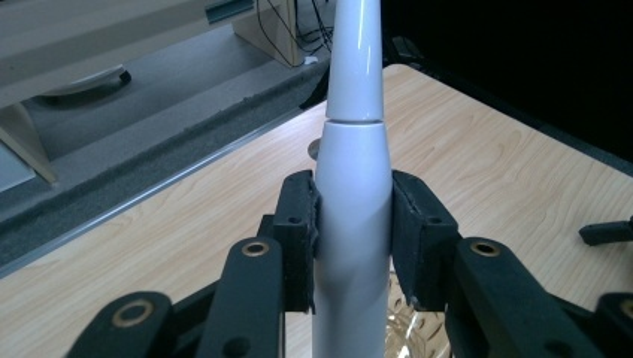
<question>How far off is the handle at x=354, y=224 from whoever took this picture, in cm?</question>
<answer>9.2 centimetres</answer>
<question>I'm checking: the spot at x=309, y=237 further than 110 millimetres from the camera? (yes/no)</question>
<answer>No</answer>
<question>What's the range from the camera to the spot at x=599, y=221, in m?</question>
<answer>0.361 metres</answer>
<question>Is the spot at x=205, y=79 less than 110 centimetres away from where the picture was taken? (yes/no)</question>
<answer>No</answer>
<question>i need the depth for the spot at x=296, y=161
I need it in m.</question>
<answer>0.438 metres</answer>
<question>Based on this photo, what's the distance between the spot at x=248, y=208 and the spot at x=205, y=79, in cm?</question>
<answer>141.9 centimetres</answer>
